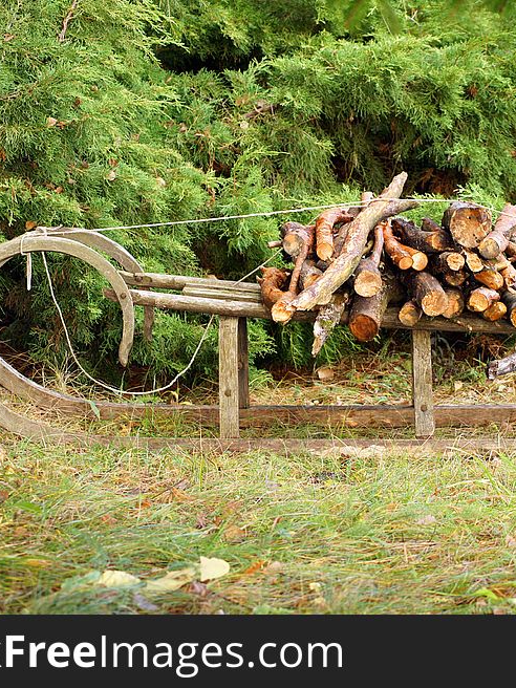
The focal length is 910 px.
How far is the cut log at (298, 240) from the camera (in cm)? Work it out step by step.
Edge pixels: (294, 221), (294, 258)
Real span ≈ 16.5 cm
Span in the image = 258 − 221 = 37 px
Distance = focal length × real span ÷ span in the image = 910 × 16.5 ÷ 37 = 405.8 cm
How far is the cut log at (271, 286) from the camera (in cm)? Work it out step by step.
Edge pixels: (269, 267), (269, 310)
Real span ≈ 18.8 cm
Span in the image = 310 − 267 = 43 px
Distance = focal length × real span ÷ span in the image = 910 × 18.8 ÷ 43 = 397.9 cm
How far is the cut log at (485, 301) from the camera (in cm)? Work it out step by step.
Edge pixels: (466, 299), (499, 299)
Real span ≈ 14.4 cm
Span in the image = 499 − 466 = 33 px
Distance = focal length × real span ÷ span in the image = 910 × 14.4 ÷ 33 = 397.1 cm
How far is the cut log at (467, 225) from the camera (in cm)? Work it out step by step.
Edge pixels: (442, 224), (491, 224)
Real span ≈ 21.4 cm
Span in the image = 491 − 442 = 49 px
Distance = focal length × real span ÷ span in the image = 910 × 21.4 ÷ 49 = 397.4 cm
